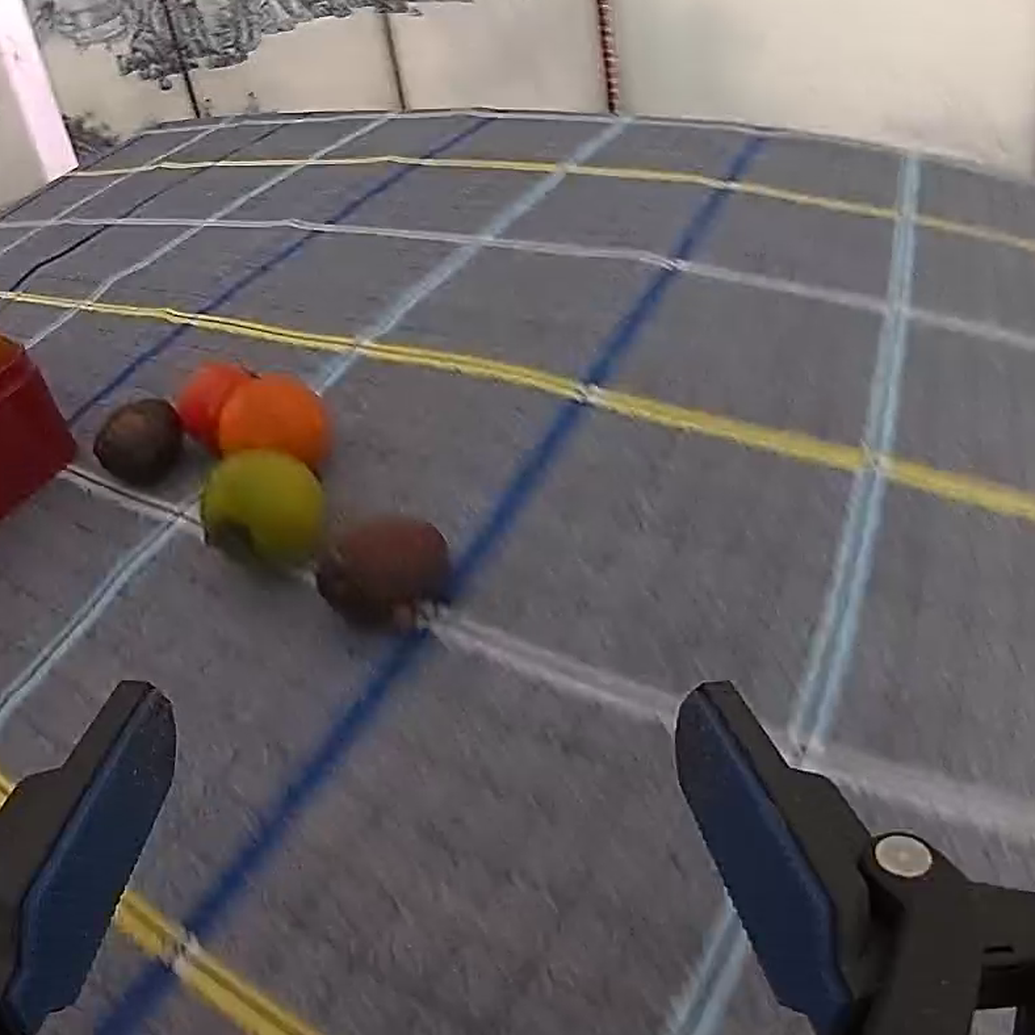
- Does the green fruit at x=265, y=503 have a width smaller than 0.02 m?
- no
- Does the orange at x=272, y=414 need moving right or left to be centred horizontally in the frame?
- right
